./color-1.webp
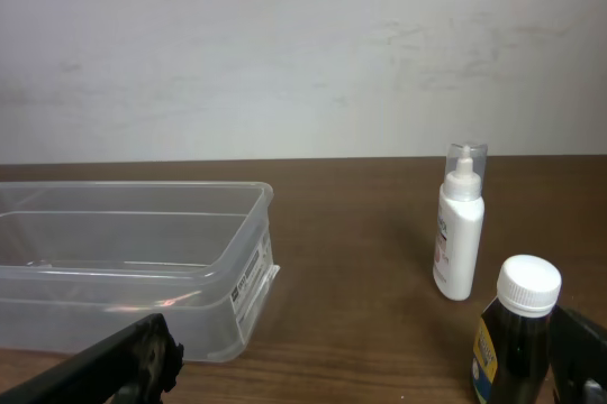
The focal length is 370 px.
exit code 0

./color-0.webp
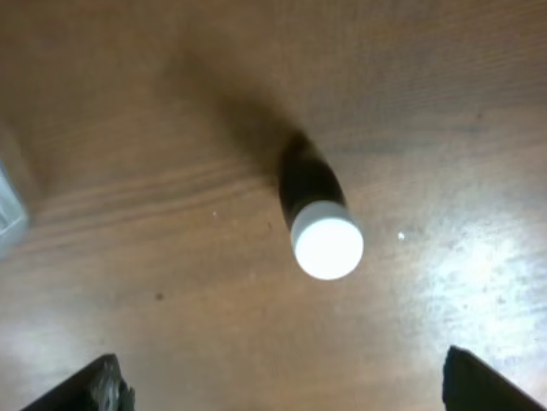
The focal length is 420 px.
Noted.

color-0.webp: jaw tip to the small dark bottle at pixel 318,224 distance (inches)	4
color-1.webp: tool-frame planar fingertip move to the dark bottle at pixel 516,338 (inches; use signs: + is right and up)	(4, -3)
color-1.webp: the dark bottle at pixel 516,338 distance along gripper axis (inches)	3
